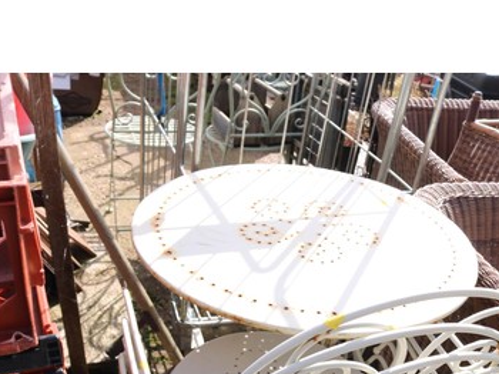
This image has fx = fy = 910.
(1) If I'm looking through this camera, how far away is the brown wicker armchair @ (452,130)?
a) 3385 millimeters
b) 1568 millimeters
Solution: a)
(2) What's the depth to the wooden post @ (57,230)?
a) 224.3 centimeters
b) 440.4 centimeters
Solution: a)
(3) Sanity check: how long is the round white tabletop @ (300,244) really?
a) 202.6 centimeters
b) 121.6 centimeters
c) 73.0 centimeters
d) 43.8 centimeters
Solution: c)
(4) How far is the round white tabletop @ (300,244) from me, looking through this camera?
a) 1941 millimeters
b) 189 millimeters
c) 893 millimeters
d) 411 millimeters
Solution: a)
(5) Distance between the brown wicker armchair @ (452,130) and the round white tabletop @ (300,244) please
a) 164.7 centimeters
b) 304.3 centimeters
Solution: a)
